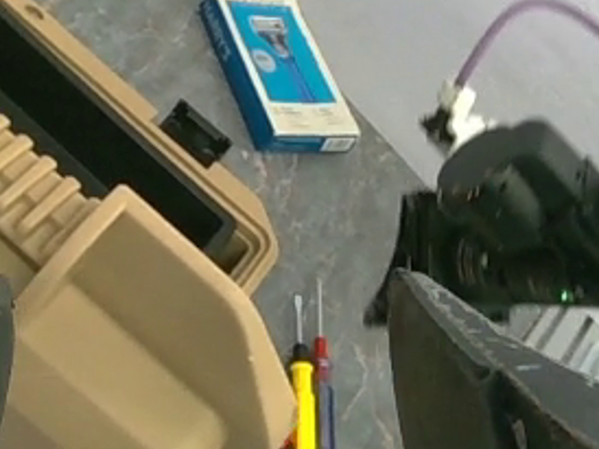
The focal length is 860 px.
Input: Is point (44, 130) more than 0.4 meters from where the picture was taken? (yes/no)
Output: Yes.
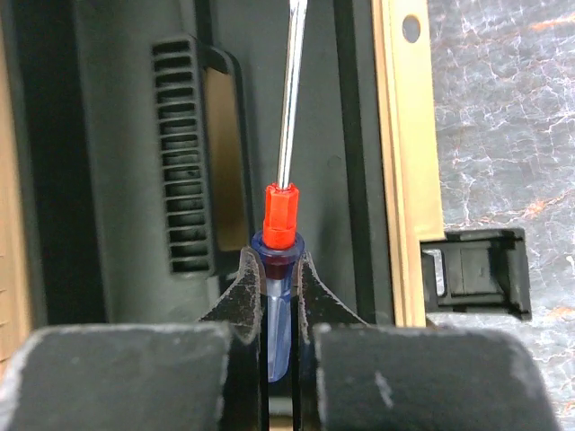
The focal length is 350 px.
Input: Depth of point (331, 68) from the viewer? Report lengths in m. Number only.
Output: 0.216
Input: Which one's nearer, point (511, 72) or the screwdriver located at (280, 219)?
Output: screwdriver located at (280, 219)
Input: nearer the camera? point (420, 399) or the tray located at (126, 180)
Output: point (420, 399)
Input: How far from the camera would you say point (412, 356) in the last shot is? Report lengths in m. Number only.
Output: 0.032
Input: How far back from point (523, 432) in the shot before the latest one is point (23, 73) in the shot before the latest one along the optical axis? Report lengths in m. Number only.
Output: 0.443
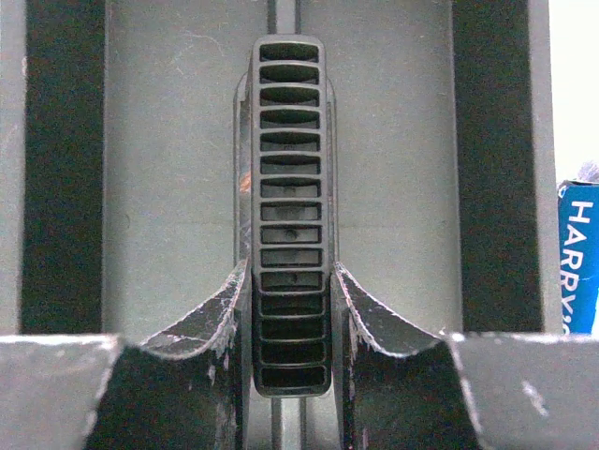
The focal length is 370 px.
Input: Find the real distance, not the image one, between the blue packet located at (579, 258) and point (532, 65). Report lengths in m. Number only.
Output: 0.111
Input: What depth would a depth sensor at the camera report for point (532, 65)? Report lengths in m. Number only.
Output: 0.138
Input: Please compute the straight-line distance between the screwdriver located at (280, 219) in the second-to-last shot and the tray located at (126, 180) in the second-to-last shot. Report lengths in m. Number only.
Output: 0.157
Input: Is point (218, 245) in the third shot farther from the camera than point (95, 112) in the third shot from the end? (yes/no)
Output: No.
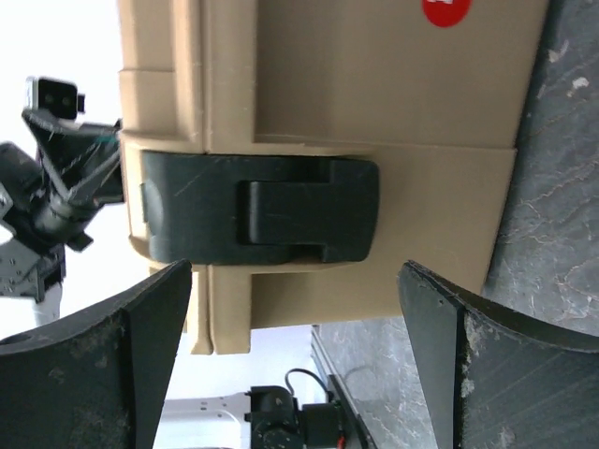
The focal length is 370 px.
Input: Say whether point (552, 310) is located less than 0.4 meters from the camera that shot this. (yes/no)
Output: Yes.
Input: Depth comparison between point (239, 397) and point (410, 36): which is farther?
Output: point (239, 397)
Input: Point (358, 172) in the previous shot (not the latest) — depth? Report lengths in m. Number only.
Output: 0.199
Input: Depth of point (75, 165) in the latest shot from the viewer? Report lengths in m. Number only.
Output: 0.339
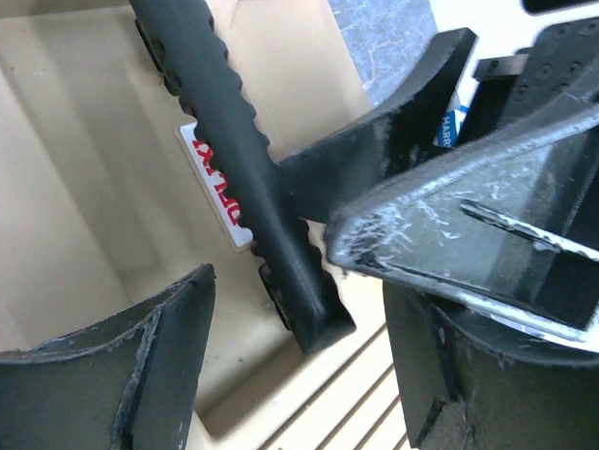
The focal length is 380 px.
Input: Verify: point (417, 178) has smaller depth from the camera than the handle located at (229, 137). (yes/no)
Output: Yes.
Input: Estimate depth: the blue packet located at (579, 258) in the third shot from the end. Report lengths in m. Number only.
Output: 0.190
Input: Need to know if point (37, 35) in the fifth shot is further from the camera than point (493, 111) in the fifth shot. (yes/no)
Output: No.
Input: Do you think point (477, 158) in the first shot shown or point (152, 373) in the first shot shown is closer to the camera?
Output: point (152, 373) in the first shot shown
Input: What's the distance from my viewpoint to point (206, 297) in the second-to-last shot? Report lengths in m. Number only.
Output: 0.180
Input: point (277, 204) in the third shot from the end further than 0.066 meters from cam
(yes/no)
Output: Yes.
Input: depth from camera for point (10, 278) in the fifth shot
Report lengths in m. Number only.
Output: 0.108
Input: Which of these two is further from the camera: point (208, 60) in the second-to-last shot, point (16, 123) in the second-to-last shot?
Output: point (16, 123) in the second-to-last shot
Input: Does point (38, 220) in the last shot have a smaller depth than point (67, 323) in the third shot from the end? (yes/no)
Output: Yes.
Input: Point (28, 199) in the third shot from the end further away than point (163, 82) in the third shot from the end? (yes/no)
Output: No.
